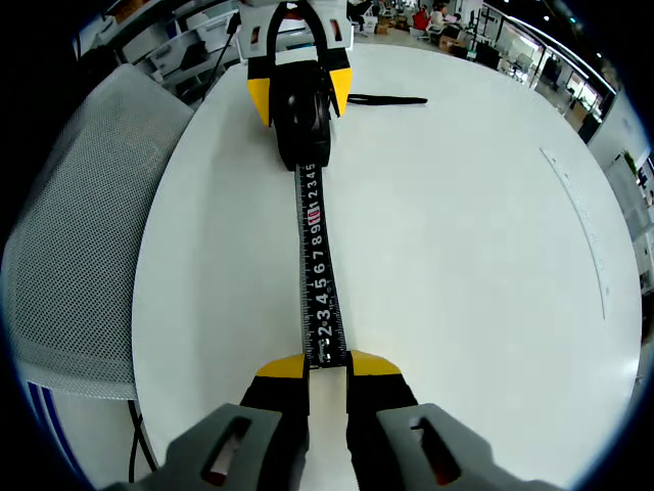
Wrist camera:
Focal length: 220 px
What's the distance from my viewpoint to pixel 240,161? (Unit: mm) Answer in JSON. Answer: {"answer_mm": 193}
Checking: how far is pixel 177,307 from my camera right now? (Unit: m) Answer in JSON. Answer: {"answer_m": 0.140}
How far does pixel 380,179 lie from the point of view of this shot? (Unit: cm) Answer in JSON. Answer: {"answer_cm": 17.2}
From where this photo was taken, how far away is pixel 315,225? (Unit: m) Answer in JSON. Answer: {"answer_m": 0.150}
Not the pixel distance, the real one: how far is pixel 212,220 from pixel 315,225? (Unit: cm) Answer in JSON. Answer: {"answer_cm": 9.6}
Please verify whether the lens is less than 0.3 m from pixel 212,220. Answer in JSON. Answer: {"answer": true}
